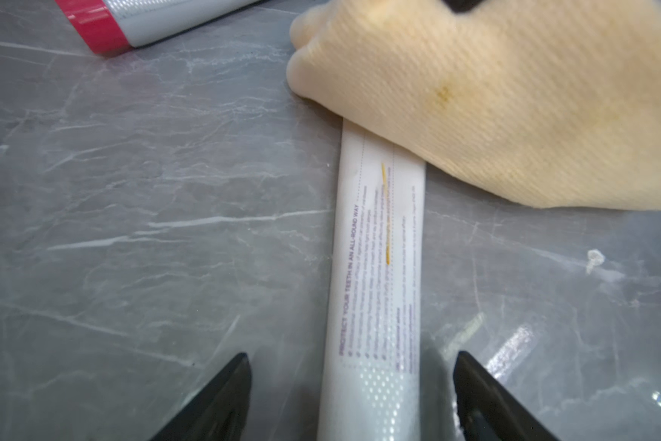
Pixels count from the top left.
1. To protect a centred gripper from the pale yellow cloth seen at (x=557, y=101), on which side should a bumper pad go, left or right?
right
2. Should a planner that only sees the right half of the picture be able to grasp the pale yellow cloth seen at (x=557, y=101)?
yes
